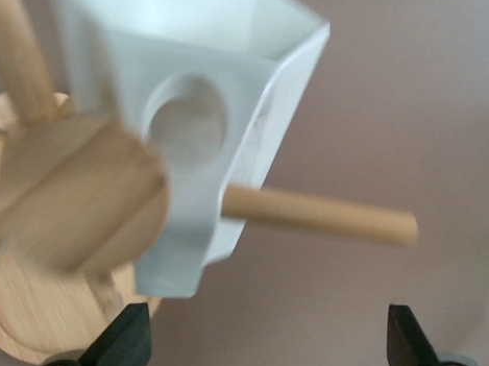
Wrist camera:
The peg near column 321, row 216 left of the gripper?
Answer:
No.
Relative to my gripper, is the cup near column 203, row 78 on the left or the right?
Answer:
Left.
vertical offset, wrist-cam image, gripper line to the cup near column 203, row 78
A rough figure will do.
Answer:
Up by 4 inches.
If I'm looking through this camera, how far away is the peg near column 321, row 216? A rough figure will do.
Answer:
4 inches.
